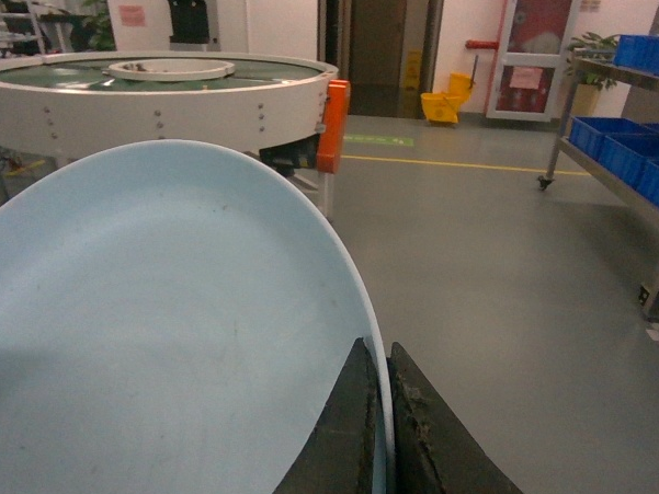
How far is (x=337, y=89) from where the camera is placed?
1.97m

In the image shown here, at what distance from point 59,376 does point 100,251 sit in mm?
41

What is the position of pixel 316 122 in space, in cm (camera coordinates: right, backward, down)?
(-5.9, -195.6, -55.4)

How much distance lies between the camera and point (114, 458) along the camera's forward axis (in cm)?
11.8

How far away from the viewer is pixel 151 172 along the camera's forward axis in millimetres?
144

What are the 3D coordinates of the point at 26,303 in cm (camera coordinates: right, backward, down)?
(-9.9, -14.4, 1.9)

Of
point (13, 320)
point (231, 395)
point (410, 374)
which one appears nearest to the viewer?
point (410, 374)

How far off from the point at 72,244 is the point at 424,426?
0.436ft

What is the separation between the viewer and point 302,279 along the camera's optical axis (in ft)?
0.40

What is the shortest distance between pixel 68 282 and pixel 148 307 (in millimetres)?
32

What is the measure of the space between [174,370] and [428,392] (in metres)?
0.08

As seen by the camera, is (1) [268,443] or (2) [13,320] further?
(2) [13,320]

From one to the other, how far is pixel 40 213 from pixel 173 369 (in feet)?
0.24

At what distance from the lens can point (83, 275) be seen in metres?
0.15

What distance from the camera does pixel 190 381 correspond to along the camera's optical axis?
4.83 inches

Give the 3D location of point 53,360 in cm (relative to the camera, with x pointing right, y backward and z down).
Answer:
(-8.7, -13.7, 3.6)

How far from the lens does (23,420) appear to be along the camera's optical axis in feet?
0.42

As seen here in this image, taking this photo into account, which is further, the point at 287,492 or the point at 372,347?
the point at 372,347

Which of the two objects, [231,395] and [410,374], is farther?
[231,395]

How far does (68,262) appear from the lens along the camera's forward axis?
0.487 ft

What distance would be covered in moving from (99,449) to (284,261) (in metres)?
0.07

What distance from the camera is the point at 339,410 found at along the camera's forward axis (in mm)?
75

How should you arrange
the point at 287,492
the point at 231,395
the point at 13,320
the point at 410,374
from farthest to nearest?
1. the point at 13,320
2. the point at 231,395
3. the point at 410,374
4. the point at 287,492
